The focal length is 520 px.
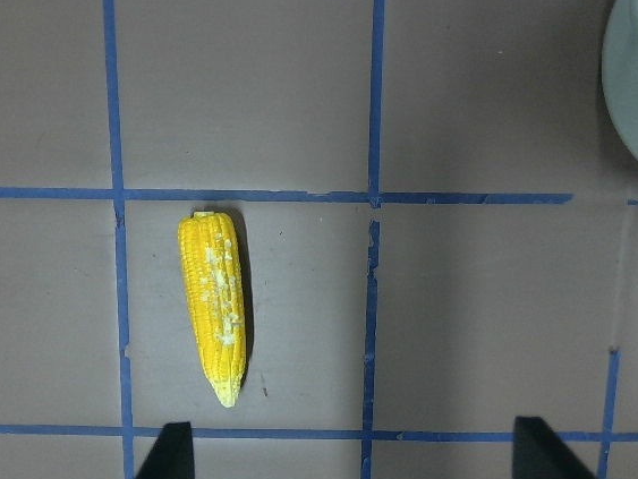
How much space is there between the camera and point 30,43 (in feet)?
1.528

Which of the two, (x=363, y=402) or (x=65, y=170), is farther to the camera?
(x=363, y=402)

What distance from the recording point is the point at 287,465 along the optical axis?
0.532 metres

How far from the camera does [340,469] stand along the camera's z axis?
532mm

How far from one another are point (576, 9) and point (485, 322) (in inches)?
11.58

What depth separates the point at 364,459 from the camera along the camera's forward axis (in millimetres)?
531

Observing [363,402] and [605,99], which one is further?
[363,402]

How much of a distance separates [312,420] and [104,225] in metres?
0.278

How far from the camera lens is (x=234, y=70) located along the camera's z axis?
18.56 inches

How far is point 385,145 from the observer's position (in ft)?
1.584

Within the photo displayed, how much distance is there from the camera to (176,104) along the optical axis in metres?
0.476

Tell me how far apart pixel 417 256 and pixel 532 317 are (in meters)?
0.127

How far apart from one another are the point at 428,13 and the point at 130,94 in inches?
10.89

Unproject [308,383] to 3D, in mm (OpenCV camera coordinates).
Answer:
(-10, 143, 518)

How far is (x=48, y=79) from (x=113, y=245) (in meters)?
0.161

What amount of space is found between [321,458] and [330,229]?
23.4cm

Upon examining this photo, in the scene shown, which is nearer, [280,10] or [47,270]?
[280,10]

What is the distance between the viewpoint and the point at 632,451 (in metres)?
0.532

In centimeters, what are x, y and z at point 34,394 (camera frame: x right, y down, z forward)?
(-28.4, 15.5, 51.7)

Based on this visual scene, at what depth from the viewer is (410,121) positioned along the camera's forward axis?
480 mm

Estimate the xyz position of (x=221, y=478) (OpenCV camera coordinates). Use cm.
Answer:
(-10.0, 24.5, 53.4)
